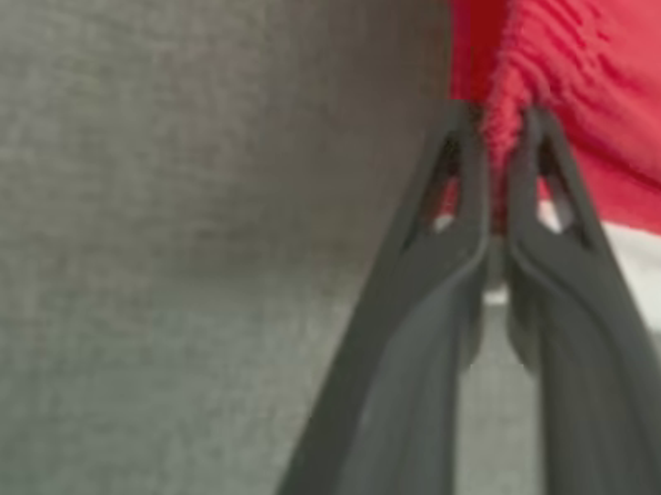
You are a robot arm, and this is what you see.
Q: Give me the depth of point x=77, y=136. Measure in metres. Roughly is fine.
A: 0.11 m
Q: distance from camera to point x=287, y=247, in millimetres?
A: 141 mm
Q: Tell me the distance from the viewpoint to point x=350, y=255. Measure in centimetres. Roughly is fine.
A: 15 cm
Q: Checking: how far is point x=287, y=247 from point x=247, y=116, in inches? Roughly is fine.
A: 1 in
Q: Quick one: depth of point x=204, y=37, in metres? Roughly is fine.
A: 0.13 m
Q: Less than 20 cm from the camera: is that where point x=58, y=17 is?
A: yes
